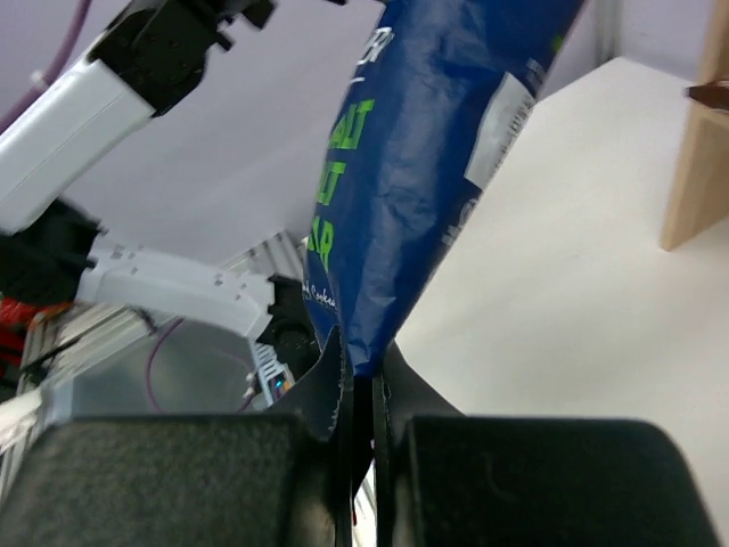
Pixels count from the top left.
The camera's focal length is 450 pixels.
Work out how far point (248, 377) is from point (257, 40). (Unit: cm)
49 centimetres
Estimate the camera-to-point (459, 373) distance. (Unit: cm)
56 centimetres
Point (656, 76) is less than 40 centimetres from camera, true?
no
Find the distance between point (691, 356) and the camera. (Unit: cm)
48 centimetres
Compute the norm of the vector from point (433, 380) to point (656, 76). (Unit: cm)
68 centimetres
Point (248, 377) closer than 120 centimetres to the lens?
yes
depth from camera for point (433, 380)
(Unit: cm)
57 centimetres
